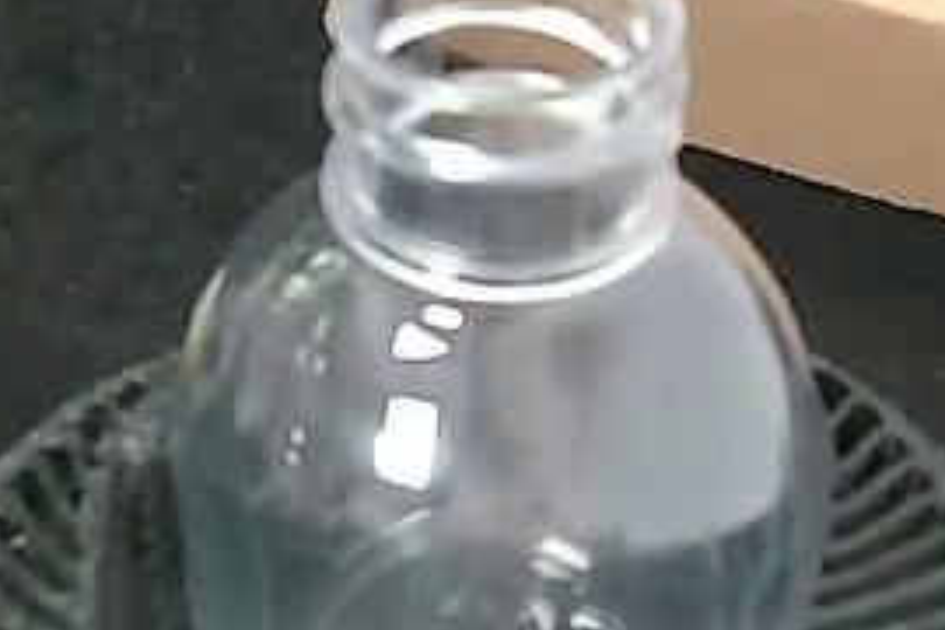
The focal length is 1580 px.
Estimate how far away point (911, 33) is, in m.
0.22
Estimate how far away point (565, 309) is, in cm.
10.2
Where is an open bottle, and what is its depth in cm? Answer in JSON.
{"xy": [498, 607], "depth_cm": 10.5}
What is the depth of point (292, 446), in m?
0.11
